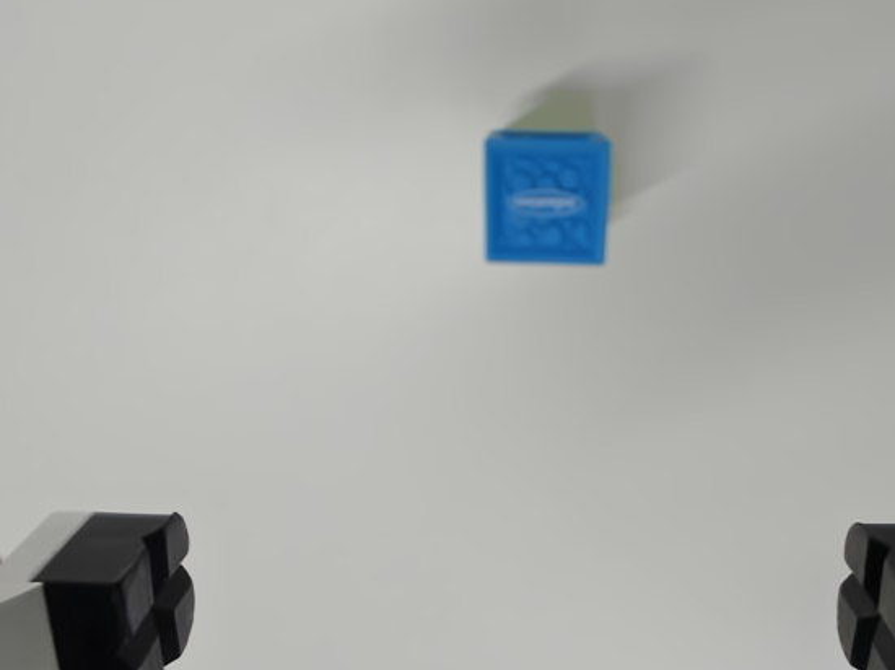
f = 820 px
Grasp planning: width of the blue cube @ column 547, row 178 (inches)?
about 2 inches
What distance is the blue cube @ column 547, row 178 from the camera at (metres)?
about 0.35 metres
